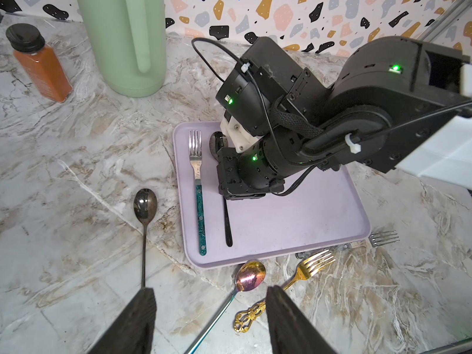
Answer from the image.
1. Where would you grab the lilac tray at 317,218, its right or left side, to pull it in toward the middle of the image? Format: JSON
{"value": "left"}
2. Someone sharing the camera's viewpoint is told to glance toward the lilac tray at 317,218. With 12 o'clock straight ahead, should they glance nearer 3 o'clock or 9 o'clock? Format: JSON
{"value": "3 o'clock"}
